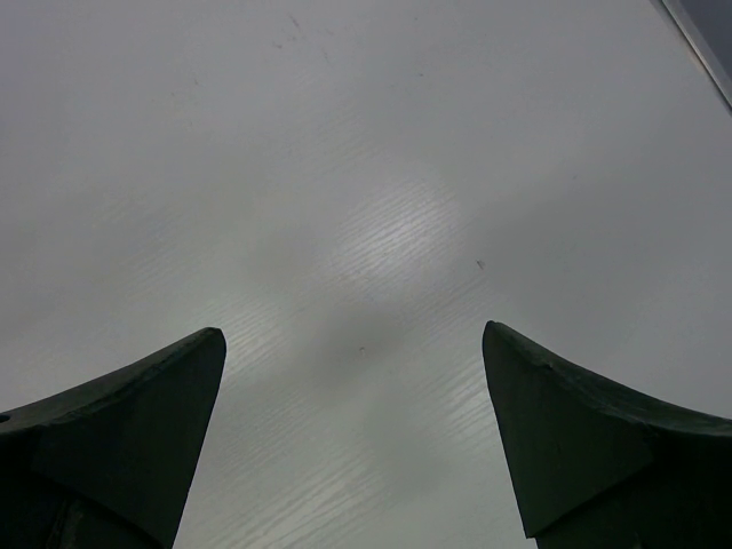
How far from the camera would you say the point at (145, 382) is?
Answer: Somewhere near 0.098 metres.
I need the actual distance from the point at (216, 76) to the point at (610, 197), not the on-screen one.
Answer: 0.264 metres or so.
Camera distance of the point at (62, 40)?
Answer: 0.287 metres or so.
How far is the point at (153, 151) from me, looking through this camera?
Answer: I'd say 0.284 metres.
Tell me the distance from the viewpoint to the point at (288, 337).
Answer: Around 0.280 metres.
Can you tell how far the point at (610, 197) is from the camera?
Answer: About 0.288 metres.
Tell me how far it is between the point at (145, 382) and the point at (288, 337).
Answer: It comes to 0.182 metres.
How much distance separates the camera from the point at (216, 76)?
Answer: Estimated at 0.288 metres.
